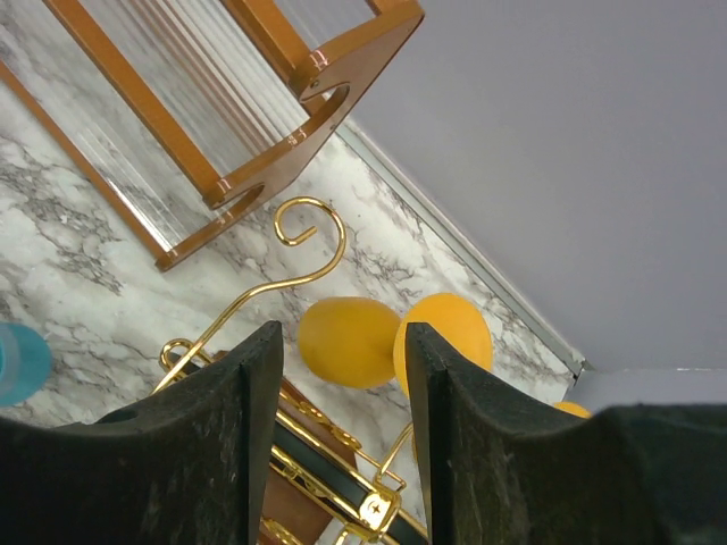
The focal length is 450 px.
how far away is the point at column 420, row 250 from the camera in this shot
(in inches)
24.3
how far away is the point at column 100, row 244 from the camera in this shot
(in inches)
17.7
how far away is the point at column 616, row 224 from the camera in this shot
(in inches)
19.7
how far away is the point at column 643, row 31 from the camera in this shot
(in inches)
13.9
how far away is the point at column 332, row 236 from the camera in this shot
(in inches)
22.2
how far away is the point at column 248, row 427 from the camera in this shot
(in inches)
3.9
